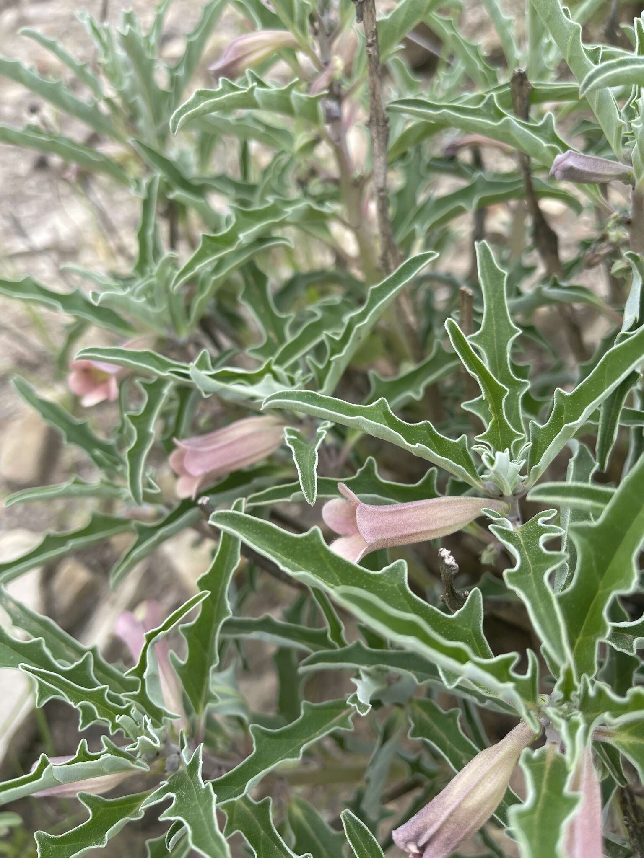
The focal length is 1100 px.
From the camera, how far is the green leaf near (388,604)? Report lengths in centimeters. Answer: 15.5
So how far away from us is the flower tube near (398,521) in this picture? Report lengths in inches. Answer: 6.7
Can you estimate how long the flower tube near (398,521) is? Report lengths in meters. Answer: 0.028
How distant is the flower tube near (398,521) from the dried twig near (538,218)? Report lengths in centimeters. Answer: 8.7
